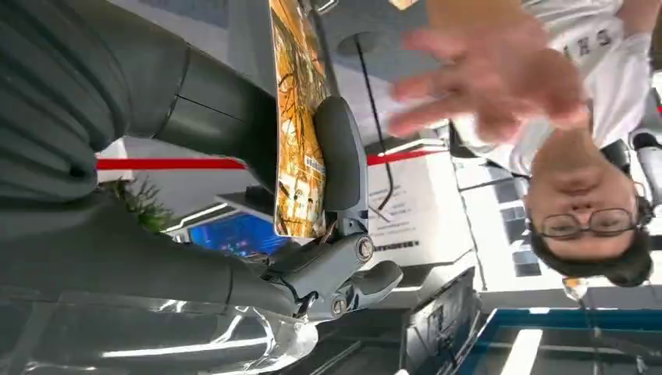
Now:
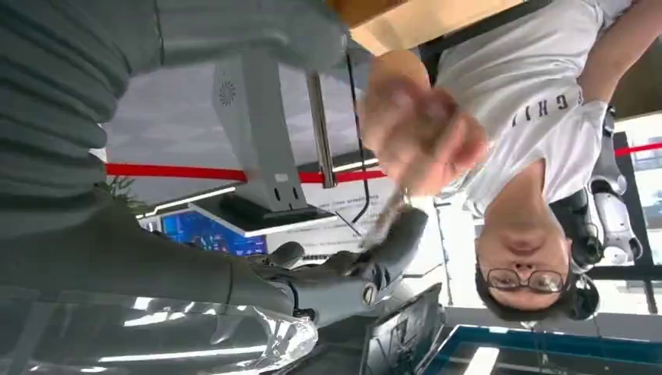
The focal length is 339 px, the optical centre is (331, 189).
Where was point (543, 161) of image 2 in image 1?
[590, 101]
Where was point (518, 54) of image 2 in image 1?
out of view
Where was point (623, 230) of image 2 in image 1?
out of view
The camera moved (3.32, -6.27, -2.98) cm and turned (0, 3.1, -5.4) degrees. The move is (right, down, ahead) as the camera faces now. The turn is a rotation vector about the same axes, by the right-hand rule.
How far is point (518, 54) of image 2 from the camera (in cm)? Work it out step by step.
Same point in image 1: out of view, so can't triangulate
Depth ≈ 71.4 cm
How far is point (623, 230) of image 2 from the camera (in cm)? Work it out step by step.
Same point in image 1: out of view, so can't triangulate
Depth ≈ 134.2 cm
